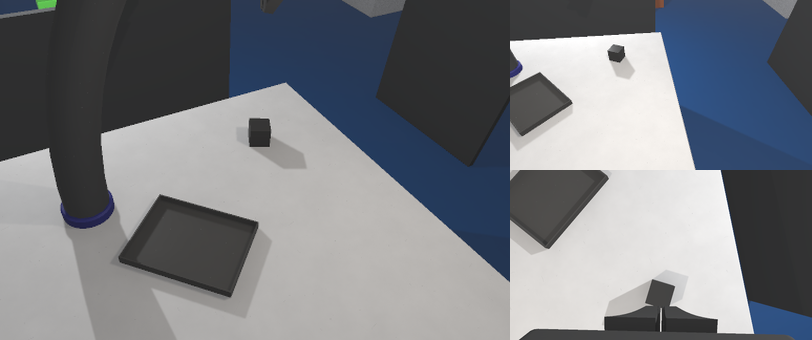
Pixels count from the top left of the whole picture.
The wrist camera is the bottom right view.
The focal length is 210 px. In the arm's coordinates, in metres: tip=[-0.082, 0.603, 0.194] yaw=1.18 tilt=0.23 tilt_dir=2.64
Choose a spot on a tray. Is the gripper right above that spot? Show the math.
Tray: pixel (551, 200)
Spot straight below the gripper: (658, 289)
Offset right in the picture ≈ -0.229 m
Offset up in the picture ≈ 0.180 m
Picture right, in the arm's axes = (cos(yaw), sin(yaw)) = (cos(1.18), sin(1.18)) = (0.381, 0.925)
Picture up, in the arm's axes = (-sin(yaw), cos(yaw)) = (-0.925, 0.381)
Move = offset right × picture right + offset up × picture up = -0.229 × (0.381, 0.925) + 0.180 × (-0.925, 0.381) = (-0.254, -0.143) m
New position = tip + move = (-0.082, 0.603) + (-0.254, -0.143) = (-0.336, 0.460) m
Length of the move = √((-0.254)² + (-0.143)²) = 0.291 m
Lined up (within 0.02 m)? 0.291 ≥ 0.02, so no
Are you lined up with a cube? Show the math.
Cube: pixel (659, 293)
Spot straight below the gripper: (658, 289)
Offset right in the picture ≈ 0.003 m
Offset up in the picture ≈ -0.006 m
Picture right, in the arm's axes = (cos(yaw), sin(yaw)) = (cos(1.18), sin(1.18)) = (0.381, 0.925)
Picture up, in the arm's axes = (-sin(yaw), cos(yaw)) = (-0.925, 0.381)
Move = offset right × picture right + offset up × picture up = 0.003 × (0.381, 0.925) + (-0.006) × (-0.925, 0.381) = (0.007, 0.000) m
New position = tip + move = (-0.082, 0.603) + (0.007, 0.000) = (-0.075, 0.603) m
Length of the move = √(0.007² + 0.000²) = 0.007 m
Lined up (within 0.02 m)? 0.007 < 0.02, so yes
